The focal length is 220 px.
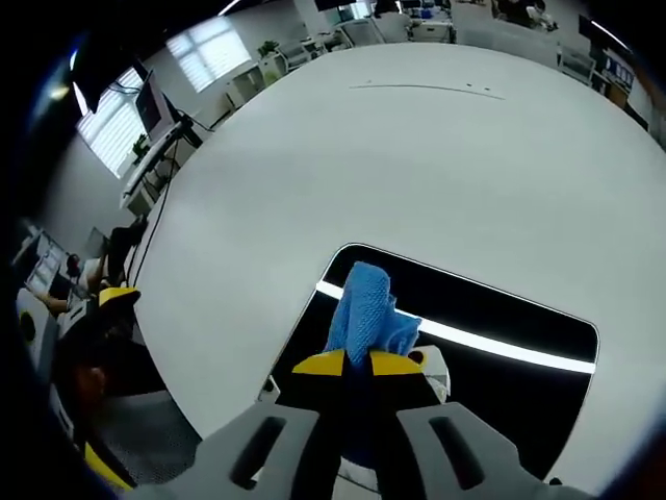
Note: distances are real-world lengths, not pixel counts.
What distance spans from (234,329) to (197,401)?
0.10 meters

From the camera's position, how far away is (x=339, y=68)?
19.98 inches

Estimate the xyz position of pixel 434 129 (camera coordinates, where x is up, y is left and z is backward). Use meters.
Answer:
(0.154, -0.112, -0.225)

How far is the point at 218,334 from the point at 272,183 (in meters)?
0.19

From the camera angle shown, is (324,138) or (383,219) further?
(324,138)

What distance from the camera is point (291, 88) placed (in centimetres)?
51.1

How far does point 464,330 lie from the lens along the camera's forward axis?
0.12m

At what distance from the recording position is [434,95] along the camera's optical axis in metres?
0.27

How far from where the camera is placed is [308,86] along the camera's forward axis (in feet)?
1.51

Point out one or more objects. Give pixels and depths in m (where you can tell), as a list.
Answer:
- mirror (500,311)
- blue cleaning cloth (364,311): 0.110 m

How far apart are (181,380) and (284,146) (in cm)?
34.8

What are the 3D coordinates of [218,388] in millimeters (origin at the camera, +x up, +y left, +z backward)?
(-123, 116, -149)

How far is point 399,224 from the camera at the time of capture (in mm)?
175

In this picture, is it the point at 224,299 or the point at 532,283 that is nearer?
the point at 532,283

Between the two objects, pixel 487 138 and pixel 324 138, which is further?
pixel 324 138

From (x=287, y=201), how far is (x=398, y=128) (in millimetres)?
167

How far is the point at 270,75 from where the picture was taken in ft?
7.91

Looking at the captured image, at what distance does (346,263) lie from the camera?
0.544 ft
